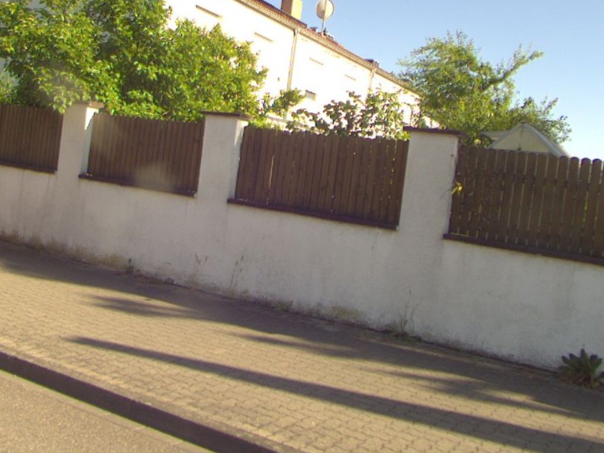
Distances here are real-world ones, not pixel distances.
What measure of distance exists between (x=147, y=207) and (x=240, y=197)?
1430mm

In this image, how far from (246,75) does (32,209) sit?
529 centimetres

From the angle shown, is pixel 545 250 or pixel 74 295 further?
pixel 74 295

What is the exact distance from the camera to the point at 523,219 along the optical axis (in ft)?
23.2

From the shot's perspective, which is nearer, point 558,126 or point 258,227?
point 258,227

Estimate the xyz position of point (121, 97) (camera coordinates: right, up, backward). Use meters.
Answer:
(-2.80, 1.91, -10.71)

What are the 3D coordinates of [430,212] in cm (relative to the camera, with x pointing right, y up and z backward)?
(129, 14, -738)

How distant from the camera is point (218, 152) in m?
8.62

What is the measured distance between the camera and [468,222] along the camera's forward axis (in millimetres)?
7317

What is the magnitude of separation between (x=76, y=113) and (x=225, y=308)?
12.5 ft

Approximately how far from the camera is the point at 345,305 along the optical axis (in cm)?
783

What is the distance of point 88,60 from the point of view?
9.69m

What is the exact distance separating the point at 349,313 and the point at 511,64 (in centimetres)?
1072

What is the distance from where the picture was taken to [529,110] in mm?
14929

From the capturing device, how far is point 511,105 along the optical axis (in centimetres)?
1687

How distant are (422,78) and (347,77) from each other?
8.99m

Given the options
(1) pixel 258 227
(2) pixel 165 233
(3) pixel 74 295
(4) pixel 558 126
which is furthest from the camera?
(4) pixel 558 126

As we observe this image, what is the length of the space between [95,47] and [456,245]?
6.73 metres

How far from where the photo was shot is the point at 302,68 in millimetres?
21671

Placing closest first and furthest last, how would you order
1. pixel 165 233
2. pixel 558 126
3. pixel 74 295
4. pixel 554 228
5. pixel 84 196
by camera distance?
1. pixel 554 228
2. pixel 74 295
3. pixel 165 233
4. pixel 84 196
5. pixel 558 126

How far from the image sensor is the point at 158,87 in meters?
11.2

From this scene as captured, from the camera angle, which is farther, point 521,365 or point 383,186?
point 383,186

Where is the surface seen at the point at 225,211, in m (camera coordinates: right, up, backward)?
(-0.95, 0.18, -8.59)
